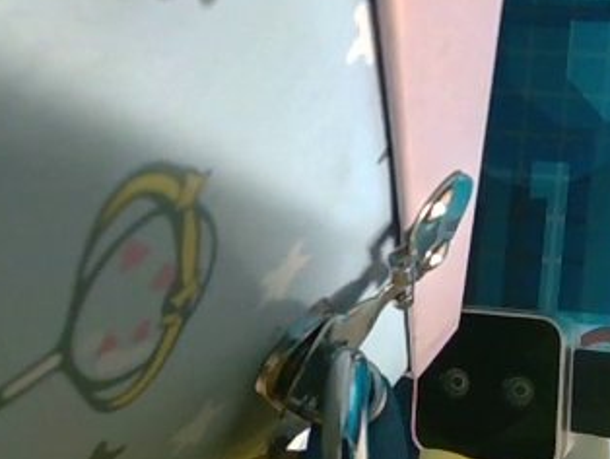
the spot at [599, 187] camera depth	66.8 centimetres
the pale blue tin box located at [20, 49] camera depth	3.9 centimetres
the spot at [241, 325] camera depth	7.2 centimetres
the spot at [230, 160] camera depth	5.8 centimetres
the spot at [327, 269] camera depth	8.2 centimetres
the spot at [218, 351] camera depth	7.0 centimetres
